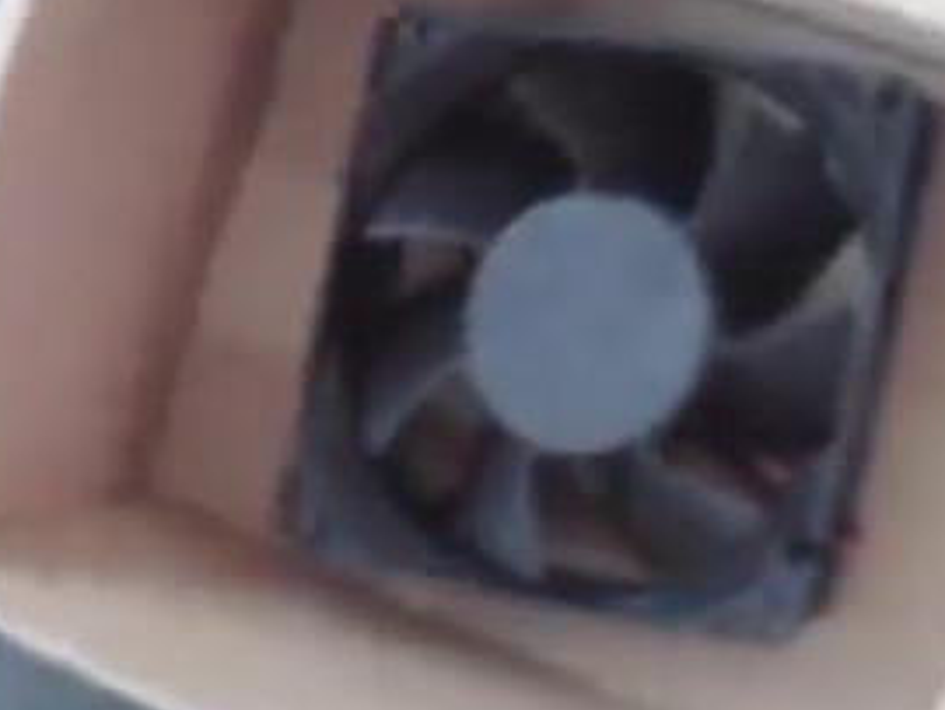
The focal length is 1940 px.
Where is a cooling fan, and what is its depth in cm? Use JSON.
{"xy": [607, 341], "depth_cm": 31.1}
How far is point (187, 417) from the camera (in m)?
0.365
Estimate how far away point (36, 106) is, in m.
0.296
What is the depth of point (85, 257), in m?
0.323
